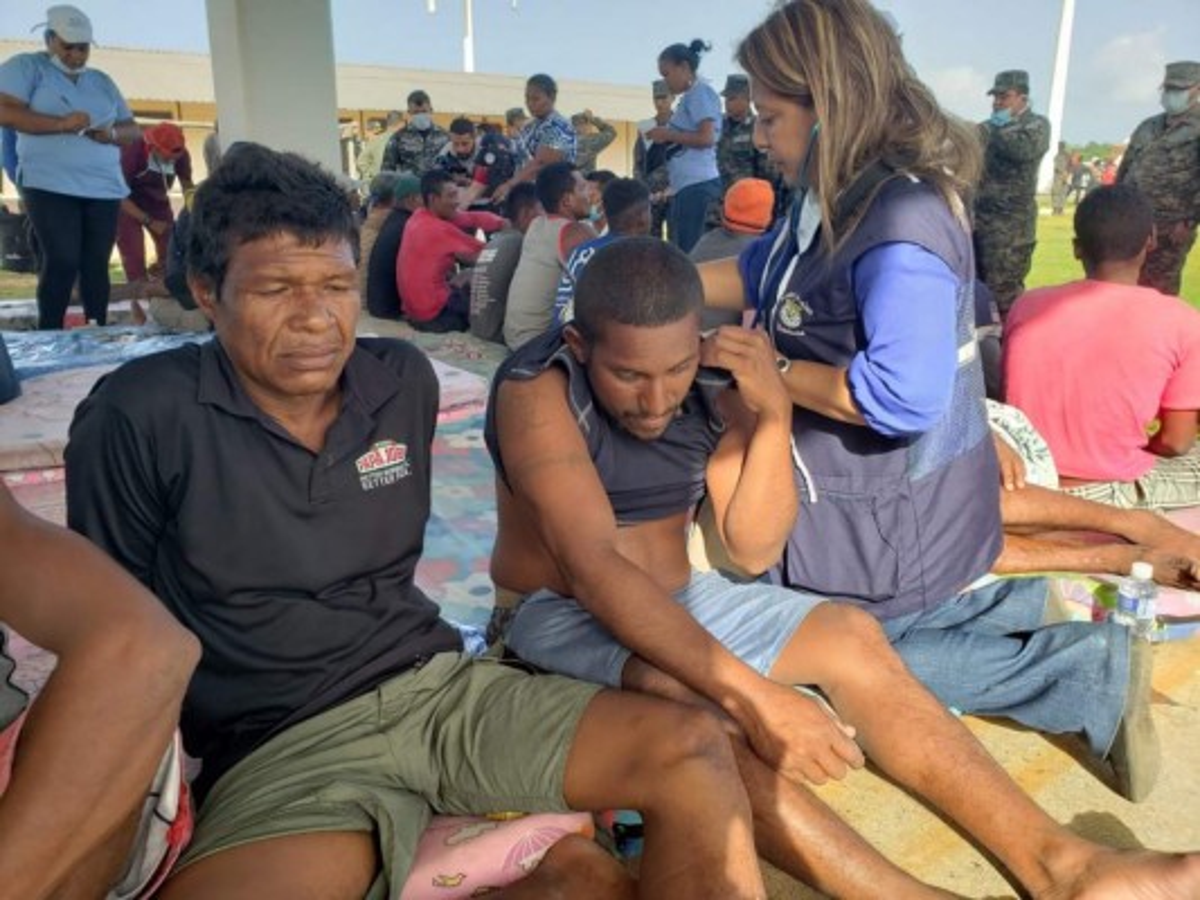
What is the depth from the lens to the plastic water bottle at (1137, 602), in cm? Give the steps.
Edge pixels: (1142, 561), (1133, 632)
True size across the view ≈ 20.8 cm
Apparent size = √((1142 - 1133)² + (632 - 561)²) = 72 px
Focal length ≈ 970 px
Distance = focal length · true size / apparent size = 970 · 20.8 / 72 = 280.2 cm
